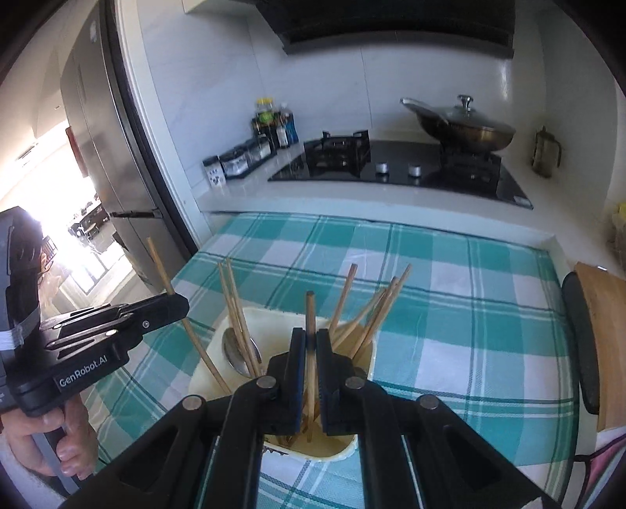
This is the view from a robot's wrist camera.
Kindly provide the distance between the metal spoon near (x=234, y=352) and the spot at pixel (x=335, y=192). Answer in millimeters. Digits only. 436
When you look at this photo, can you tell me which of the two, the spot at pixel (x=335, y=192) or the spot at pixel (x=473, y=220), is positioned farther away from the camera that took it? spot at pixel (x=335, y=192)
How much farther from the camera is the metal spoon near (x=234, y=352) than the single chopstick near (x=310, y=313), in millimeters? Digits only. 104
Of the spot at pixel (x=405, y=309) and the spot at pixel (x=307, y=473), which is a longer way from the camera? spot at pixel (x=405, y=309)
How far is it from the single chopstick near (x=310, y=313) over to the spot at pixel (x=307, y=473), in millimeters? Digits only. 224
So how far away from us is the spot at pixel (x=258, y=114) in this picture, in millimeters? Digits only. 845
What depth would a depth sensor at the camera report for the spot at pixel (x=470, y=182), in millimeters? Digits only. 488
